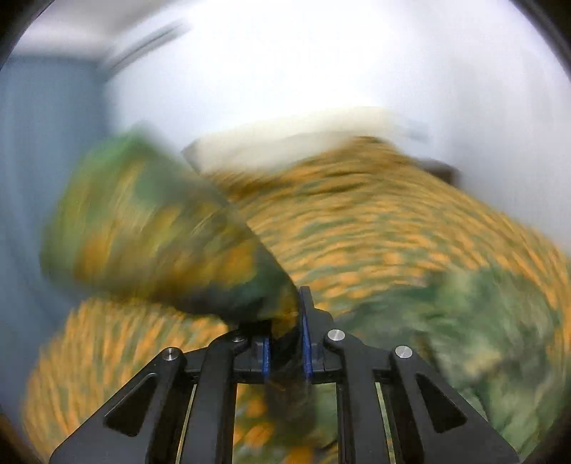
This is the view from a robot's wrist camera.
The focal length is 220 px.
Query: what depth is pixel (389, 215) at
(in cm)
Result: About 77.9 cm.
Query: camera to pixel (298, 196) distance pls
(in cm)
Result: About 111.0 cm.
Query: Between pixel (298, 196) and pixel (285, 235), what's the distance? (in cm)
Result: About 38.7 cm.
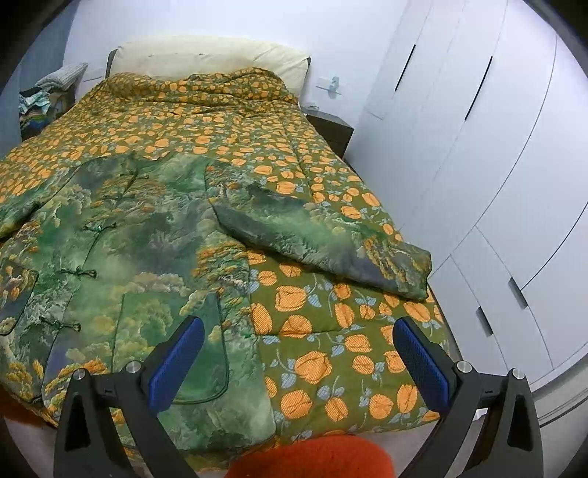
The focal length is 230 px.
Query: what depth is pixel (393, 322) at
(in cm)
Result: About 32.4 cm.
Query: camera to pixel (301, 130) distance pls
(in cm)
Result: About 96.9 cm.
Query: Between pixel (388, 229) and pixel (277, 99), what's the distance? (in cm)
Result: About 128.6 cm.
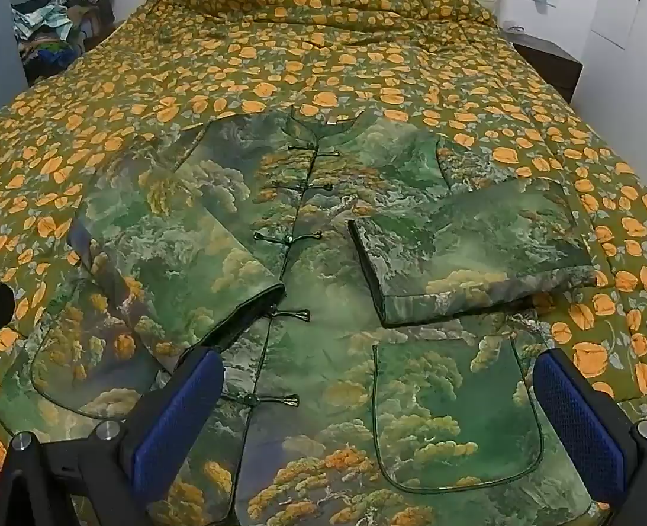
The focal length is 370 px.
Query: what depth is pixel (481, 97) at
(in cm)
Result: About 73.4 cm.
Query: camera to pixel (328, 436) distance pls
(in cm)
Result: About 26.4 cm.
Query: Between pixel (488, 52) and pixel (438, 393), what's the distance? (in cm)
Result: About 121.4 cm.
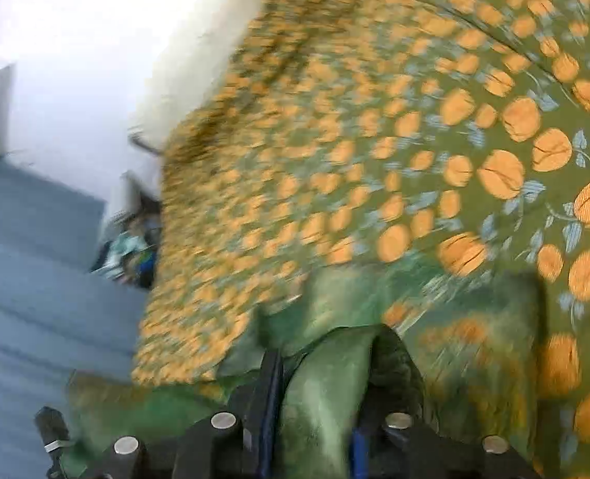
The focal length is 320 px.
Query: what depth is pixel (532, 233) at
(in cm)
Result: About 22.5 cm.
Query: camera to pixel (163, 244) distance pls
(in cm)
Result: About 166.1 cm.
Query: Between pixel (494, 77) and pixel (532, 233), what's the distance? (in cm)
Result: About 21.6 cm.
